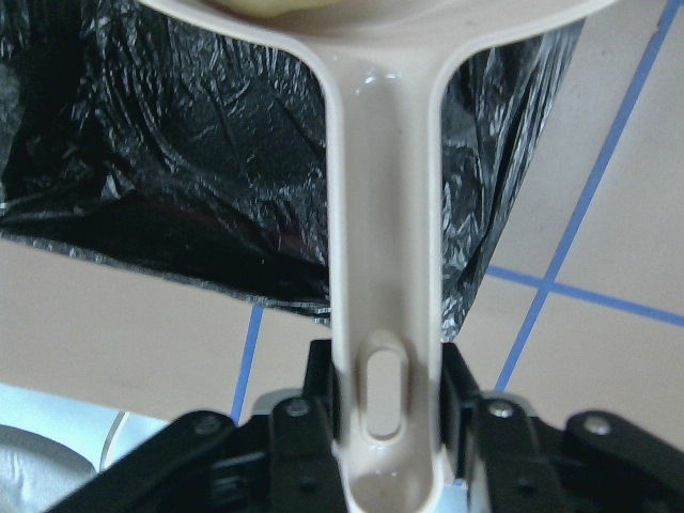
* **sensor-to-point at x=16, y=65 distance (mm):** 325
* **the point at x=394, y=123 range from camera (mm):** 147
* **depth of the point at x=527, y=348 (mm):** 435
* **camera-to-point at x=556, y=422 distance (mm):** 455
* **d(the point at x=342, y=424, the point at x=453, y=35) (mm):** 117
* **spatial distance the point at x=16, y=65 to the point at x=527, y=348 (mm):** 444
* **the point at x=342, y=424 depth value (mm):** 142
